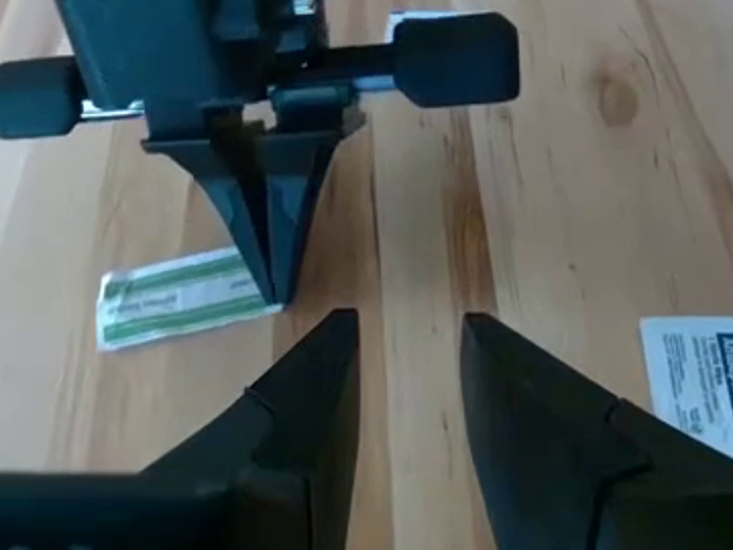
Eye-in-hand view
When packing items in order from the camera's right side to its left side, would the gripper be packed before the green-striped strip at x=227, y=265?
yes

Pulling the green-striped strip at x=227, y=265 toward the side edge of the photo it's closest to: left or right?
left

